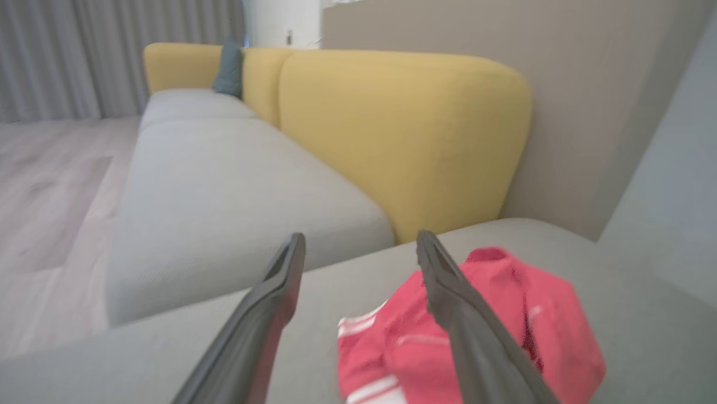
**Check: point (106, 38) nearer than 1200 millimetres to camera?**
No.

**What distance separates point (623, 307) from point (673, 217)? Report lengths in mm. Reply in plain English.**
530 millimetres

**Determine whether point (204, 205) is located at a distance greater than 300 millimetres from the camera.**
Yes.

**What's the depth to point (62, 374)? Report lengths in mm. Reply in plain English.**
The camera is 243 millimetres from point (62, 374).

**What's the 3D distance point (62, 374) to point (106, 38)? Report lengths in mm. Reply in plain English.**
Straight line: 3514 millimetres.

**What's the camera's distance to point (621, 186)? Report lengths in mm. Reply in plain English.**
Looks like 708 millimetres.

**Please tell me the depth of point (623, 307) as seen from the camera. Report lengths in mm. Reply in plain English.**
That's 376 millimetres.

